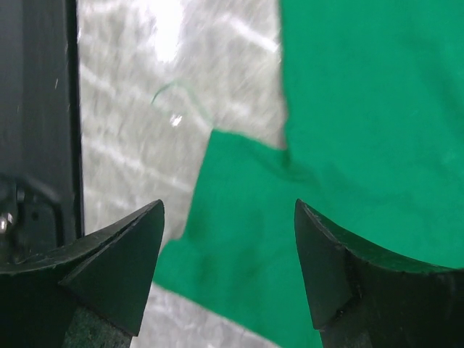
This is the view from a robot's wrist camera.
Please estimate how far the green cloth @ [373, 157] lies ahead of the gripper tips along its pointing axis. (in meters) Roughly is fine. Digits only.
0.07

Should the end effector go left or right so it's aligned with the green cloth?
right

